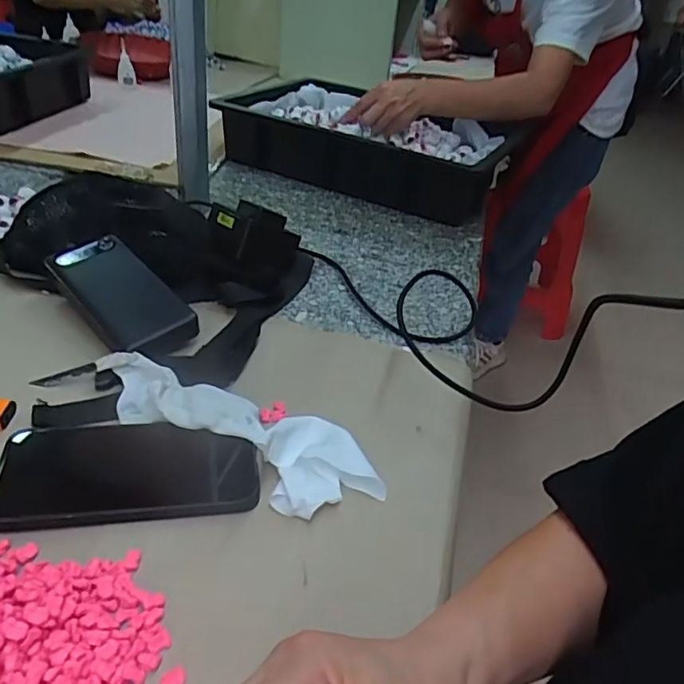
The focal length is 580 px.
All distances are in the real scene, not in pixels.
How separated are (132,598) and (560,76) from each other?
3.487ft

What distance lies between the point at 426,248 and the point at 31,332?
46.8 centimetres

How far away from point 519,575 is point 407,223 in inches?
22.75

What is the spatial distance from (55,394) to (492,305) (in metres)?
1.349

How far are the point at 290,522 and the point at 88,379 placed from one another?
0.675ft

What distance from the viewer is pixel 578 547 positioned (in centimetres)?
33.0

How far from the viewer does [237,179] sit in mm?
900

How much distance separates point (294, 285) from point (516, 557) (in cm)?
36.6

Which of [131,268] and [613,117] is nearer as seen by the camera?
[131,268]

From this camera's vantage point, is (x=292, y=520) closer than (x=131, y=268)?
Yes

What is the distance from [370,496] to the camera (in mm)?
388

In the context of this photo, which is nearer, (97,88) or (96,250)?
(96,250)

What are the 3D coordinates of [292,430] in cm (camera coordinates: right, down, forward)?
(-3.6, 6.4, 41.4)

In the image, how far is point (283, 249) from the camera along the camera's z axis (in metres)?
0.615

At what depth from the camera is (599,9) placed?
1027 mm

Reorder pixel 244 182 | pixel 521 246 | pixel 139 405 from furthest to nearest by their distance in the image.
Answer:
1. pixel 521 246
2. pixel 244 182
3. pixel 139 405

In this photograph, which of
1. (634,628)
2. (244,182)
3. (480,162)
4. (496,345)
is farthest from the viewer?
(496,345)

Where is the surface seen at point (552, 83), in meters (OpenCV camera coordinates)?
(0.374, -0.458, 1.022)

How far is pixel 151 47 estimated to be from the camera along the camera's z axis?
1583 millimetres

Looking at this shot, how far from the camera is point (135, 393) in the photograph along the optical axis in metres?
0.435

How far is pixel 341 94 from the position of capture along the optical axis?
3.414ft

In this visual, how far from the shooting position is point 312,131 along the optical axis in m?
0.843

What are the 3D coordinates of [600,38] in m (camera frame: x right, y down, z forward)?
(0.482, -0.566, 1.076)
